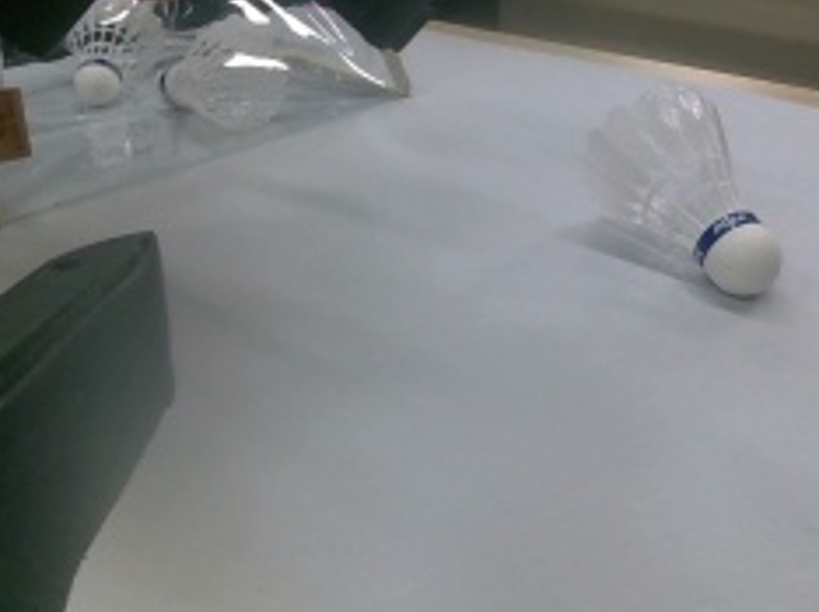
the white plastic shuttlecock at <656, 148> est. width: 0.042 m.
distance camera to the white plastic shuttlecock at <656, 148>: 0.282 m.
